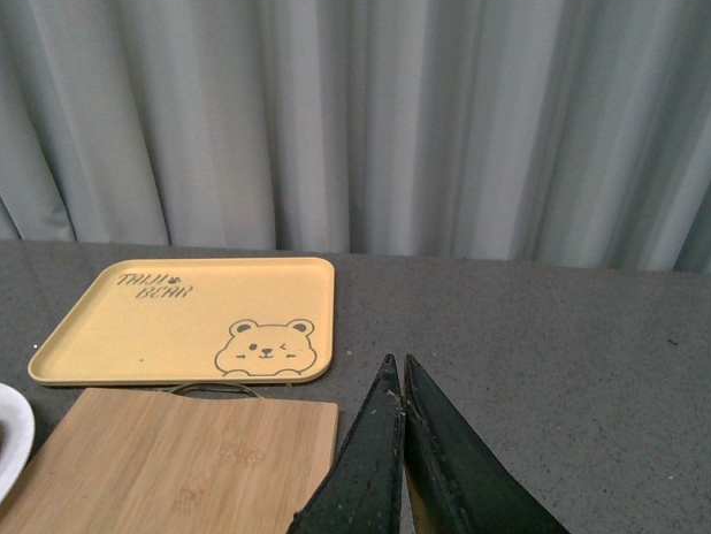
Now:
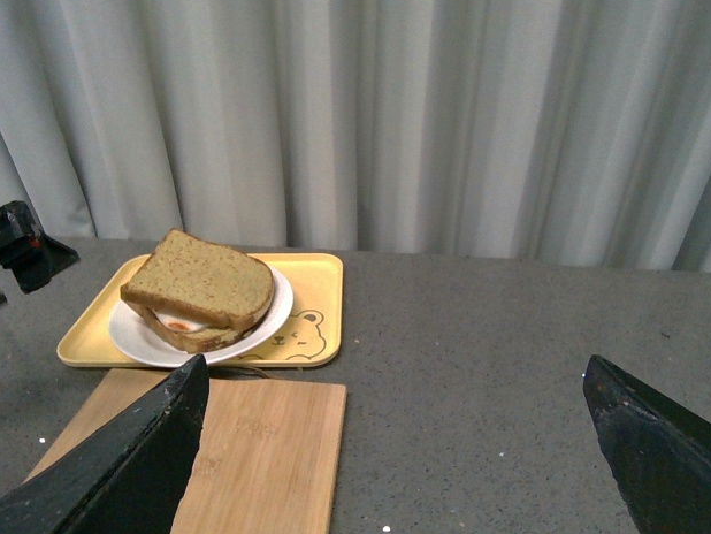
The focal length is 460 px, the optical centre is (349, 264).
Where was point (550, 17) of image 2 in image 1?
[551, 8]
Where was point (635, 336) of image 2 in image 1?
[641, 344]
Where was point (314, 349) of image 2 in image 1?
[304, 362]
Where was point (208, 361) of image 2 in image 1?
[191, 378]
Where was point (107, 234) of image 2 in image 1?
[87, 237]
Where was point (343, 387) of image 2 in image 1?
[334, 405]
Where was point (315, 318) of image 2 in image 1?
[305, 328]
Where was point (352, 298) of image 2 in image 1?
[344, 306]
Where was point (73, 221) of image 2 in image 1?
[50, 224]
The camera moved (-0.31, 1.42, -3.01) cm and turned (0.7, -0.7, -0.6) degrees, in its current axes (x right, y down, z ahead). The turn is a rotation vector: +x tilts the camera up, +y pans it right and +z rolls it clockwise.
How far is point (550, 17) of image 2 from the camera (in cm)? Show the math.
Same point in image 1: (551, 8)
Lens distortion: small
Without the rotation = (551, 8) rotated by (-0.7, 0.7, 0.6) degrees = (559, 16)
Disparity in x = 559 - 550 = 9 px, too small to triangulate
Estimated depth ≈ 53.1 cm
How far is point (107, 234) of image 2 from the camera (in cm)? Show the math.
Same point in image 1: (87, 237)
Lens distortion: small
Without the rotation = (87, 237) rotated by (-0.7, 0.7, 0.6) degrees = (95, 240)
Disparity in x = 95 - 107 = -12 px
Pixels from centre = 95 - 349 = -254 px
Depth = (focal length · move right - pixels from centre · move ahead) / disparity = (460 · (-0.31) - (-254) · (-3.01)) / (-12) = (-142.6 - 764.54) / (-12) = -907.14 / (-12) = 75.6 cm
